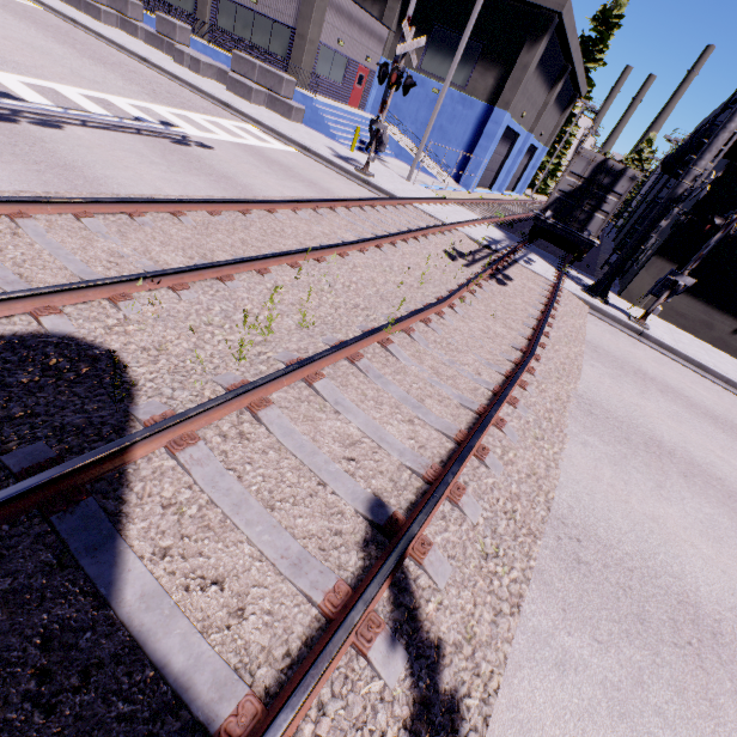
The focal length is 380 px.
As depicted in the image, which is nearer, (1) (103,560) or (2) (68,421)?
(1) (103,560)

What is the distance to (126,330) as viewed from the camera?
4.21 meters

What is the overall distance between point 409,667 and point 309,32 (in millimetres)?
27938

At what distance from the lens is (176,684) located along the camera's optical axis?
215cm

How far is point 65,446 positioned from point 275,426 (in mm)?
1671

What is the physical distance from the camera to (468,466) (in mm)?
4567

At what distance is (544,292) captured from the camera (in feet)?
40.4

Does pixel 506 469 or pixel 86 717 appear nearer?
pixel 86 717

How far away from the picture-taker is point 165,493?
2.98 m

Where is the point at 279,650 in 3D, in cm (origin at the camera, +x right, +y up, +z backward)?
(-57, -181, -247)

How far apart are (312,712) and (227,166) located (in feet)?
40.2

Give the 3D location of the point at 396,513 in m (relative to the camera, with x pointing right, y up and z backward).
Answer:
(0.26, -1.33, -3.51)

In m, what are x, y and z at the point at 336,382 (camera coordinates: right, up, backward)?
(-0.40, -0.17, -4.89)

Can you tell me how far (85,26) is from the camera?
68.0ft

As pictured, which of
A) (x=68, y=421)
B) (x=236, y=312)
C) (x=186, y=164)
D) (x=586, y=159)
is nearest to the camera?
(x=68, y=421)

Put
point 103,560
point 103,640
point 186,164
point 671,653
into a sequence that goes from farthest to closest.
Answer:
point 186,164 > point 671,653 > point 103,560 > point 103,640

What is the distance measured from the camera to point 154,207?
656 cm

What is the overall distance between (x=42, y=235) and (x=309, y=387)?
4009 mm

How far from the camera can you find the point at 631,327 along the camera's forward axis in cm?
1297

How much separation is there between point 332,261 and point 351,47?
970 inches

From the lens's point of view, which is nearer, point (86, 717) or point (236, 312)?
point (86, 717)

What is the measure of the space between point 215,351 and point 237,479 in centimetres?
187

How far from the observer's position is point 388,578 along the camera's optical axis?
3009 mm
